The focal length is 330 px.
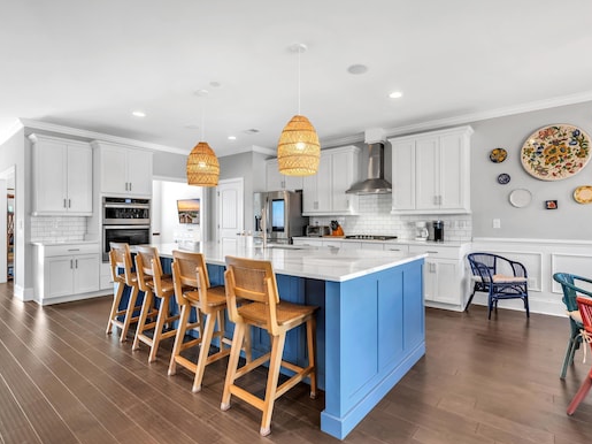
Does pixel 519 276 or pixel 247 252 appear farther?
pixel 519 276

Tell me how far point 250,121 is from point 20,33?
2743mm

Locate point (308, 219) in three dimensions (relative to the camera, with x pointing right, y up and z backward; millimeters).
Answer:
(264, 56, -6507)

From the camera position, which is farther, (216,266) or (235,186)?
(235,186)

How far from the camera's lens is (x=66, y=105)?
4.41 m

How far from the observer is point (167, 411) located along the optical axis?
7.02 ft

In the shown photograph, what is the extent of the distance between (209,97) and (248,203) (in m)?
2.94

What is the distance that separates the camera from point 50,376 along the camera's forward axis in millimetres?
2643

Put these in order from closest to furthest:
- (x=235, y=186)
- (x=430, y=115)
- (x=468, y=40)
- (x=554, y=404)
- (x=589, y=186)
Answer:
(x=554, y=404) < (x=468, y=40) < (x=589, y=186) < (x=430, y=115) < (x=235, y=186)

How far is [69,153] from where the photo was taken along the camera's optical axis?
5334mm

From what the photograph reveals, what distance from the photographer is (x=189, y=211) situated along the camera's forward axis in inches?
351

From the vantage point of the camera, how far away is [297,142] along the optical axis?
8.75ft

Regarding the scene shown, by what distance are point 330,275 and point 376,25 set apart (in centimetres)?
202

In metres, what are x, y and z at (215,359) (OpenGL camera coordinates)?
(-0.62, -1.07, -2.60)

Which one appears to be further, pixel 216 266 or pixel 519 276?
pixel 519 276

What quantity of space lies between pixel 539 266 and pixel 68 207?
6852 millimetres

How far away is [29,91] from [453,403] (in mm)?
5272

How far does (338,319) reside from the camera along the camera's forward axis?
185 cm

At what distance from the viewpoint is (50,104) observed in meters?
4.37

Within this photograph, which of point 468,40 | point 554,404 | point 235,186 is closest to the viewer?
point 554,404

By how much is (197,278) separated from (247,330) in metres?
0.68

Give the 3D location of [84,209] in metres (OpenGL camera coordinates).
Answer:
(-3.41, 0.19, -5.47)

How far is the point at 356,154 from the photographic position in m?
5.71
